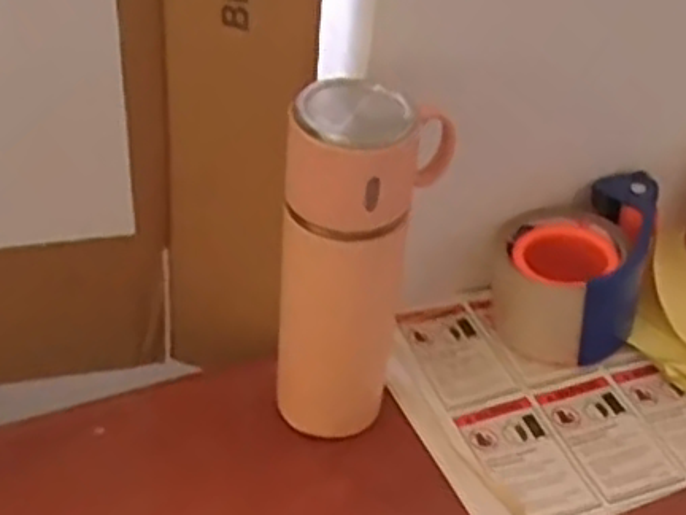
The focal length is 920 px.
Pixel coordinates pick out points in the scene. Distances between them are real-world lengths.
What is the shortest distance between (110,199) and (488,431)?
0.289 metres

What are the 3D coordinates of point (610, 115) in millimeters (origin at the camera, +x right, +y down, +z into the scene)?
(298, -158, 1015)

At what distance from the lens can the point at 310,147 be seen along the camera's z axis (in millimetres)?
442

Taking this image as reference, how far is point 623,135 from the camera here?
101.5cm

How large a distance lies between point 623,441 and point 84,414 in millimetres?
342

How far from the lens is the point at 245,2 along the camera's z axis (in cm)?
52.5

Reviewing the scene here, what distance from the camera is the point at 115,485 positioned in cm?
52.9

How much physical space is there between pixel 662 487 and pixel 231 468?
0.260 m

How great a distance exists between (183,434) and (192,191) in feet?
0.536

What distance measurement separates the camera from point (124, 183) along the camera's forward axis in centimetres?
60.3

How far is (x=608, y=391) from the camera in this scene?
0.613m

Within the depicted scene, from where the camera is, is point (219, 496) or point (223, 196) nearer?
point (219, 496)

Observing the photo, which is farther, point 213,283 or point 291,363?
point 213,283

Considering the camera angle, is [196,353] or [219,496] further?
[196,353]

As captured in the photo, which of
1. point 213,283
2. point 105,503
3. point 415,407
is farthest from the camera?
point 213,283

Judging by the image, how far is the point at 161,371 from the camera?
0.690 metres

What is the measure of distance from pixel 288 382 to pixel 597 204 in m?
0.271

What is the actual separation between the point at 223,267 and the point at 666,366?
0.315 meters

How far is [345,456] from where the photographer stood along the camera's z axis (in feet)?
1.809

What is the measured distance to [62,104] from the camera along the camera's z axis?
1.839 feet

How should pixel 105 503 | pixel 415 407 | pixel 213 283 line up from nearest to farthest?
pixel 105 503, pixel 415 407, pixel 213 283

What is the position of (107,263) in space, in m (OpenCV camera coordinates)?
(-0.164, 0.004, 0.637)

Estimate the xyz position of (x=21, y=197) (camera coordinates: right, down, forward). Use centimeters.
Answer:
(-20.6, -3.8, 58.8)
